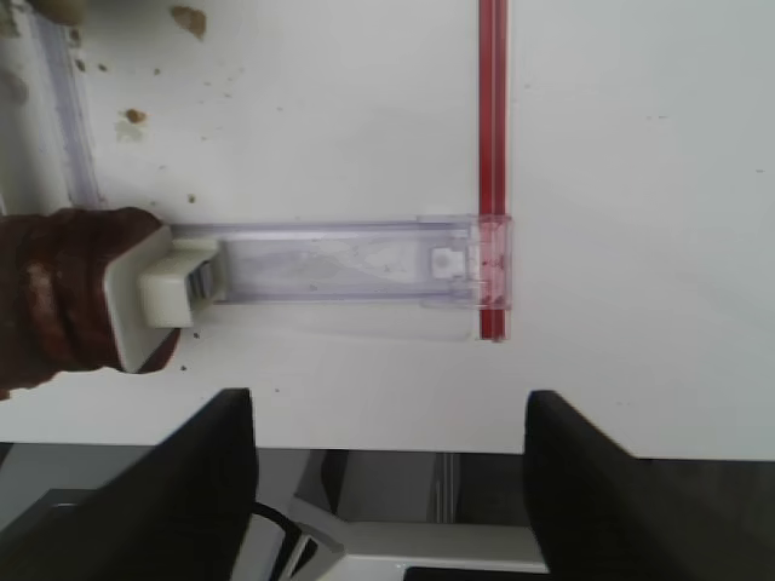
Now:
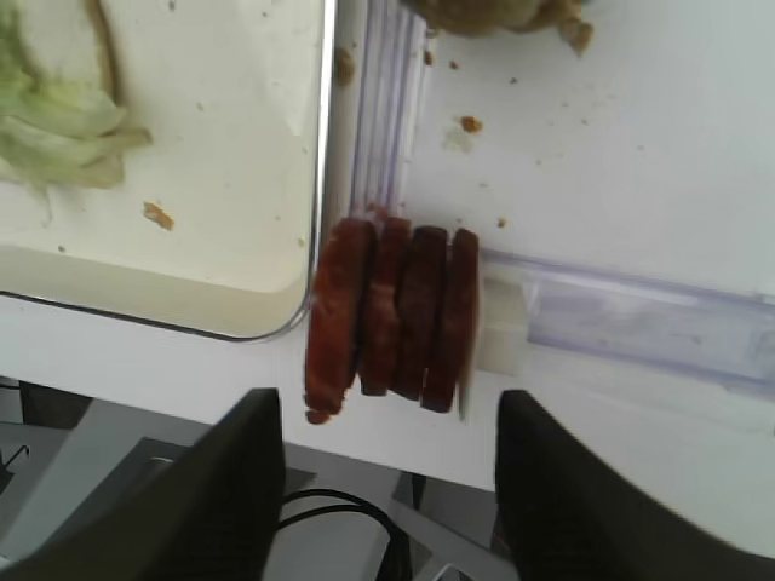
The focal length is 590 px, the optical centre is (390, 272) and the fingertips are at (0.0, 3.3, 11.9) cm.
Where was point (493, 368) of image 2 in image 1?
[161, 323]
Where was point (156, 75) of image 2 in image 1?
out of view
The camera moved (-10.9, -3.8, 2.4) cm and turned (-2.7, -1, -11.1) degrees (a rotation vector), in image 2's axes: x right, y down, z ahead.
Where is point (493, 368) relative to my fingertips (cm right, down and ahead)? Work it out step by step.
In image 1: (161, 323)
Lens distortion: small
Corrected for the turn = (161, 323) rotated by (2.7, 1, 11.1) degrees = (170, 251)
Disparity in x = 170 − 493 = -323 px
Pixels from centre = 170 − 390 = -220 px
Depth = (focal length × move right − pixels from centre × move ahead) / disparity = (590 × (-10.9) − (-220) × 2.4) / (-323) = (-6431 − (-528)) / (-323) = -5903 / (-323) = 18.3 cm
Right of the camera = (x − centre x) × depth / focal length = (493 − 390) × 18.3 / 590 = 3.2 cm
Down from the camera = (y − centre y) × depth / focal length = (368 − 272) × 18.3 / 590 = 3.0 cm
Offset = (right, down, depth) − fingertips = (3.2, 3.0, 18.3) − (0.0, 3.3, 11.9) = (3.2, -0.3, 6.4) cm
Between the fingers? no
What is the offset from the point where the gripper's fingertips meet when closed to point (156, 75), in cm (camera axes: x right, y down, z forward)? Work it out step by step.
In image 1: out of view, so can't triangulate
Depth by eye ≈ 21.6 cm
Right of the camera = (x − centre x) × depth / focal length = (156 − 390) × 21.6 / 590 = -8.6 cm
Down from the camera = (y − centre y) × depth / focal length = (75 − 272) × 21.6 / 590 = -7.2 cm
Offset = (right, down, depth) − fingertips = (-8.6, -7.2, 21.6) − (0.0, 3.3, 11.9) = (-8.6, -10.5, 9.7) cm
Between the fingers? no
